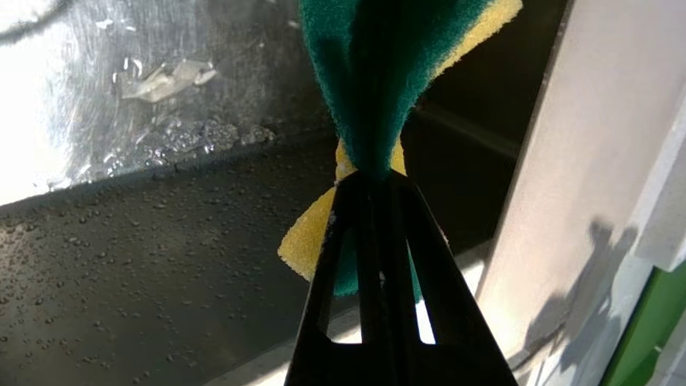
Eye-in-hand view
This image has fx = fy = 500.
Could you estimate how much farther the spot at (x=658, y=356) is from the camera than the spot at (x=227, y=342) in cm?
approx. 74.2cm
